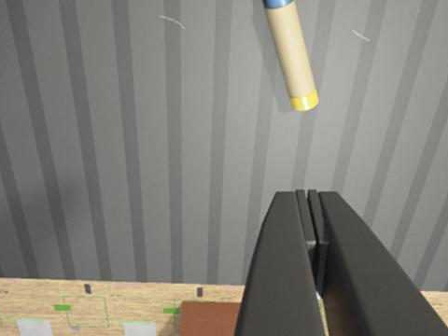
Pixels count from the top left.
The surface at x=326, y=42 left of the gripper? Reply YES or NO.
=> NO.
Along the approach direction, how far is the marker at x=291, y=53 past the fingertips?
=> 16.2 centimeters.
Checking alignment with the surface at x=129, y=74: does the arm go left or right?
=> Left.
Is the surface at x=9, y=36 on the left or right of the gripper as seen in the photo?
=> Left.
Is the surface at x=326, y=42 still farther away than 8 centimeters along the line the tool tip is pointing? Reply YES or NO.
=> YES.
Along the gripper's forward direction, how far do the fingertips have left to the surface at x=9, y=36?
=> 17.6 centimeters.
